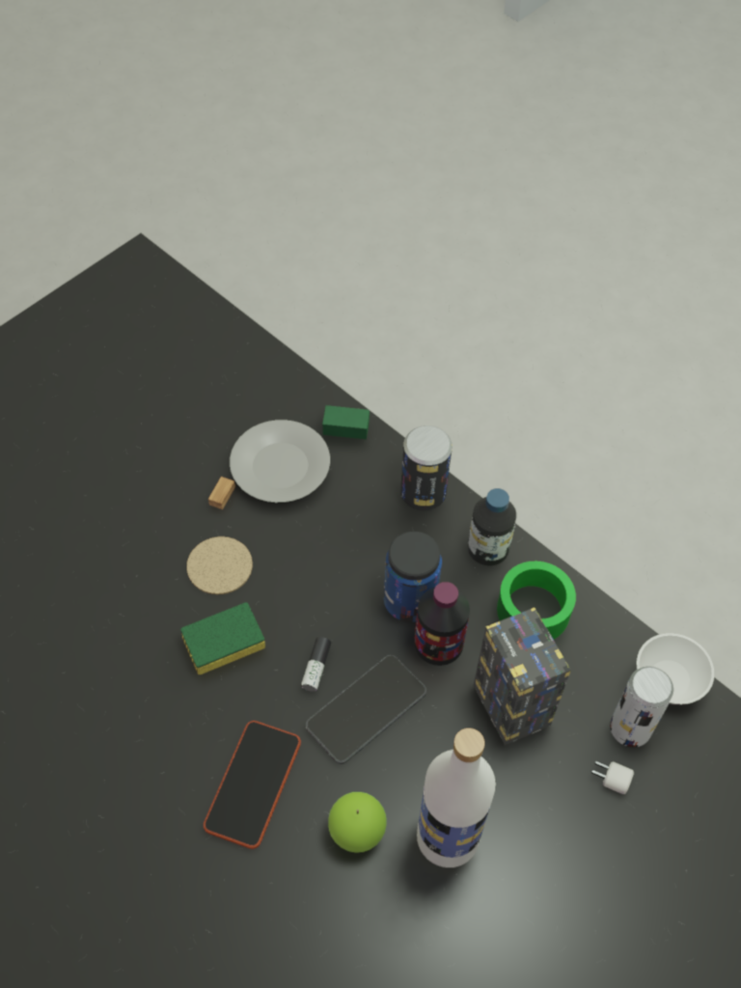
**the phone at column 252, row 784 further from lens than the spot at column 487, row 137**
no

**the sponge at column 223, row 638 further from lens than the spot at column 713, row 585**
no

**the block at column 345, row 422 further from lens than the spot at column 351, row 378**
no

